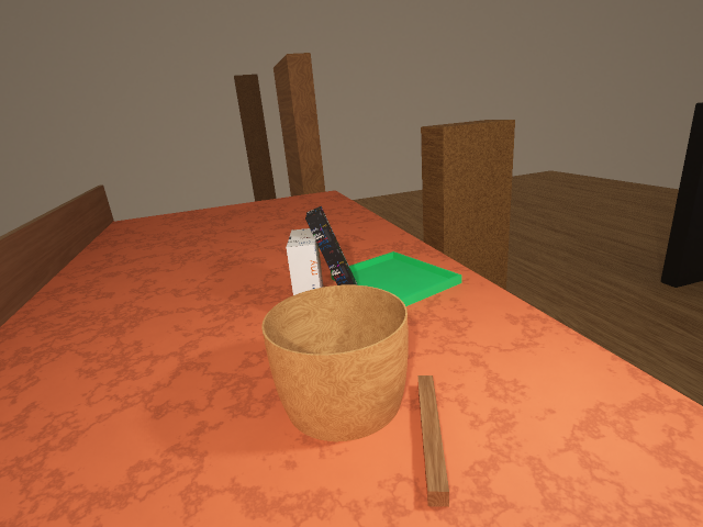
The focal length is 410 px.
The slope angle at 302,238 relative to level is 0°.
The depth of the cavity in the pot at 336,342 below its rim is 13.2 cm.
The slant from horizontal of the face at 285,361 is 89°.
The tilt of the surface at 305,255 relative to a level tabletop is 90°.
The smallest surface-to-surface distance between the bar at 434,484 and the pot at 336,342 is 1.9 cm.
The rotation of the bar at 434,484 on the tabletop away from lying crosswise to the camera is 84°.
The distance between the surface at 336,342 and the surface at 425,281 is 35.0 cm.
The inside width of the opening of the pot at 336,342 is 18.3 cm.
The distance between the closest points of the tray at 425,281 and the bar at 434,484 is 23.8 cm.
